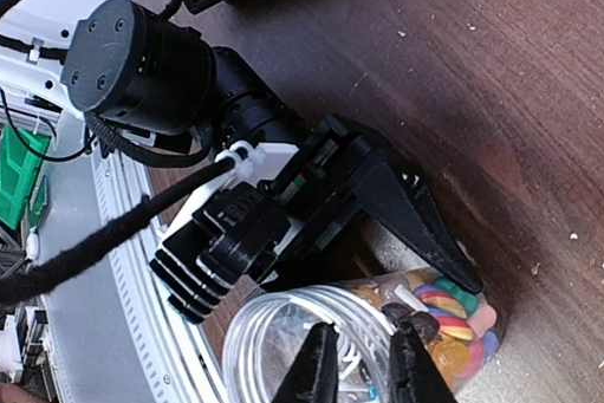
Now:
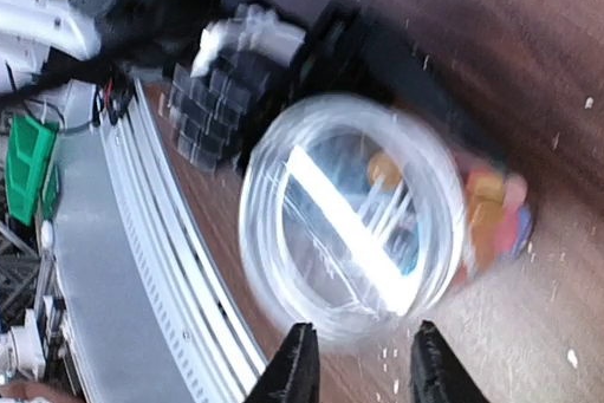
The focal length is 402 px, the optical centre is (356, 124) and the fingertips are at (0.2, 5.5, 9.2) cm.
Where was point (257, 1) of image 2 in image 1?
[253, 85]
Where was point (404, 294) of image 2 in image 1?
out of view
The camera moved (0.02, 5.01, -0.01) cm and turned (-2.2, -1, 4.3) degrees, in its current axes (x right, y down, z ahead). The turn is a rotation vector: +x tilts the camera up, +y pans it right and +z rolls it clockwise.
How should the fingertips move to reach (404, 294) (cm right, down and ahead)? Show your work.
Same point in image 1: out of view, so can't triangulate
Estimated depth ≈ 9.0 cm
Right of the camera ≈ 1.2 cm
Down from the camera ≈ 4.1 cm
From the fingertips = (right, down, depth) − fingertips = (1.2, 4.1, 9.0) − (0.2, 5.5, 9.2) = (1.0, -1.4, -0.2) cm
Would the fingertips close on that exact spot? maybe
